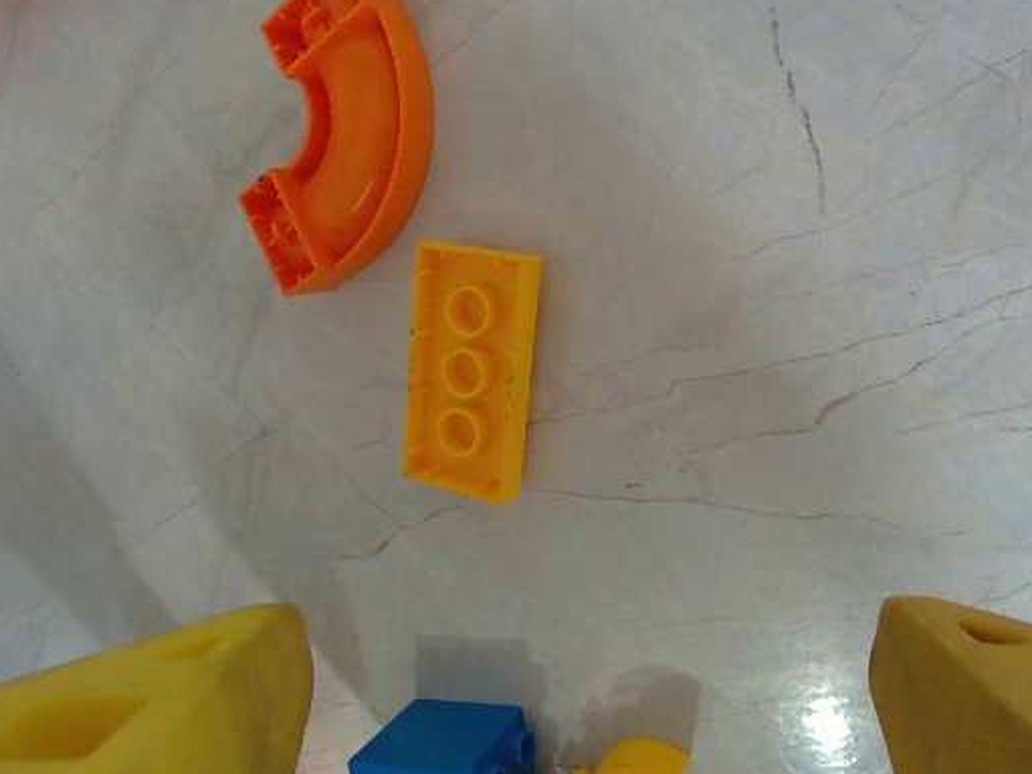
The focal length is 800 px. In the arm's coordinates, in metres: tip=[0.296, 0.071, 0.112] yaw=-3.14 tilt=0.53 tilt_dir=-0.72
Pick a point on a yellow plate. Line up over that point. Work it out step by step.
Yellow plate: pixel (473, 370)
Spot straight below the gripper: (762, 449)
Offset right in the picture ≈ -0.074 m
Offset up in the picture ≈ 0.015 m
Picture right, in the arm's axes = (cos(yaw), sin(yaw)) = (cos(-3.14), sin(-3.14)) = (-1.000, -0.002)
Picture up, in the arm's axes = (-sin(yaw), cos(yaw)) = (0.002, -1.000)
Move = offset right × picture right + offset up × picture up = -0.074 × (-1.000, -0.002) + 0.015 × (0.002, -1.000) = (0.074, -0.015) m
Goal = tip + move = (0.296, 0.071) + (0.074, -0.015) = (0.370, 0.056) m
Length of the move = √(0.074² + (-0.015)²) = 0.076 m
Lined up to begin with (within 0.02 m)? 0.076 ≥ 0.02, so no
